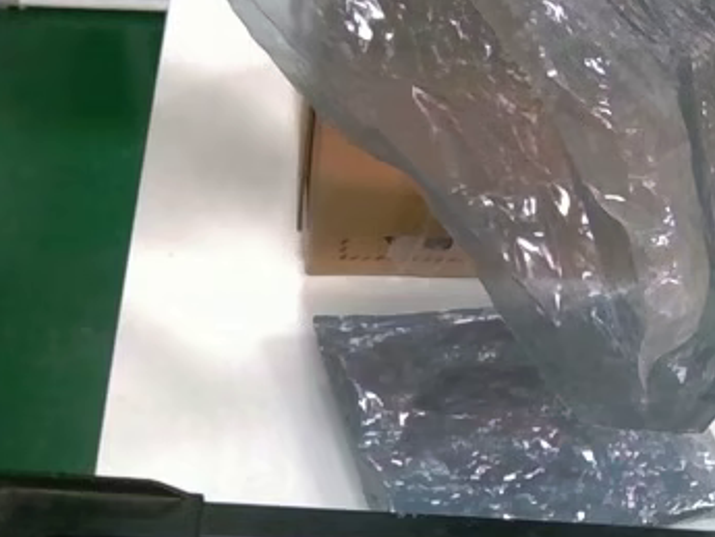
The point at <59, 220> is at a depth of 1.44 m.
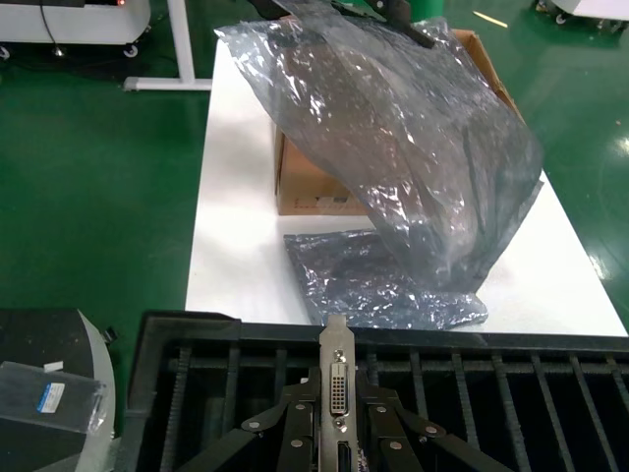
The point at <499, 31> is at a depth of 2.49 m.
